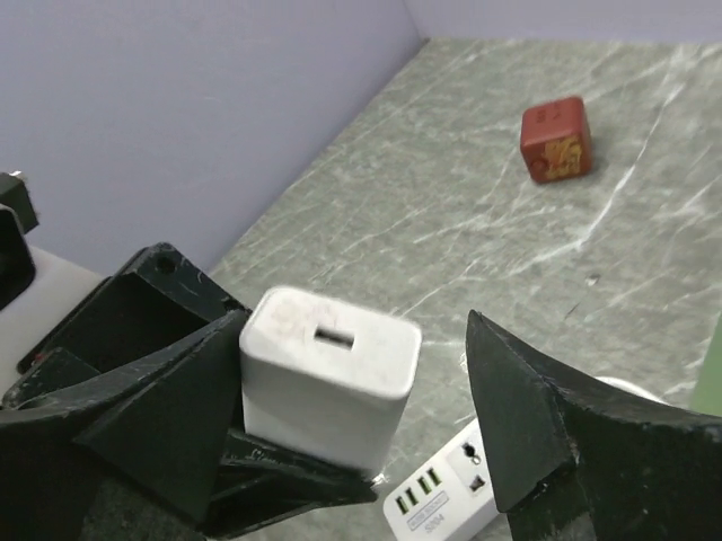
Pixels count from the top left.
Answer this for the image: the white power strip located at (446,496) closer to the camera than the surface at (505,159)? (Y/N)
Y.
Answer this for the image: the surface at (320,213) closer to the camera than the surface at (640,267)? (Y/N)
N.
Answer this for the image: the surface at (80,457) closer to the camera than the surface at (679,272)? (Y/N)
Y.
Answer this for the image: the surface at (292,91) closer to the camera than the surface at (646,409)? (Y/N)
N.
